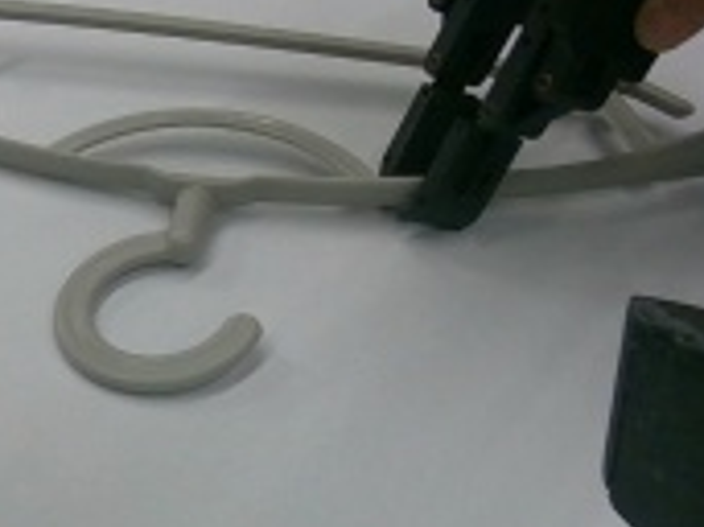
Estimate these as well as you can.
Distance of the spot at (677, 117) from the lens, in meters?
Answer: 0.38 m
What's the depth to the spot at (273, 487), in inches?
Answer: 9 in
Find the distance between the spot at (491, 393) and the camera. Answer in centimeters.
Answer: 26 cm
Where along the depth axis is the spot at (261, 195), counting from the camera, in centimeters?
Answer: 31 cm
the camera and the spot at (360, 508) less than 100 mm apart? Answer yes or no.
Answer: no
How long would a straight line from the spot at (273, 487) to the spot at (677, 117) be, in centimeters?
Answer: 24 cm
